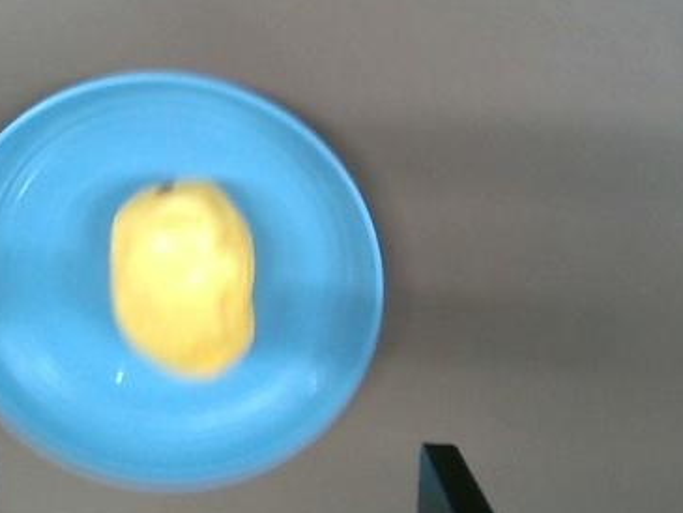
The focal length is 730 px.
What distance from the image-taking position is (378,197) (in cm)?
34.1

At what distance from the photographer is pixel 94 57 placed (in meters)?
0.307

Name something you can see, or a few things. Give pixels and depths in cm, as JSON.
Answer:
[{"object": "blue plate", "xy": [14, 343], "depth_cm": 33.5}, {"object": "yellow potato", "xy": [182, 278], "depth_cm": 28.9}]

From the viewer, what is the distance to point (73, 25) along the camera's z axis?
302mm

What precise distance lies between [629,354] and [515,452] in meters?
0.075

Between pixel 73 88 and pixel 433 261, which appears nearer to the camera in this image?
pixel 73 88

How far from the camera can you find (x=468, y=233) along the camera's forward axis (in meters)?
0.351

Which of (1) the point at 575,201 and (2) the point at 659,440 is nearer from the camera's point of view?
(1) the point at 575,201

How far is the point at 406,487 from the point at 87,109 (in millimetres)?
251

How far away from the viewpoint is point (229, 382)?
1.164 feet

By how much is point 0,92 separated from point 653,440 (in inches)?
14.37

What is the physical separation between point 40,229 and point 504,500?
275 millimetres

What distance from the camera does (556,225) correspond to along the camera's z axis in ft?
1.161

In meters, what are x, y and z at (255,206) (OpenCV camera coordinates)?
(-0.040, -0.023, 0.328)

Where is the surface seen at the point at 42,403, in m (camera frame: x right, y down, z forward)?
(-0.146, 0.072, 0.345)

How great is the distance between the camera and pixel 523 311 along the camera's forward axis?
367mm

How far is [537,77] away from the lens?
33.0 centimetres

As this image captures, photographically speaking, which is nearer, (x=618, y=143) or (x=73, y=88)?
(x=73, y=88)
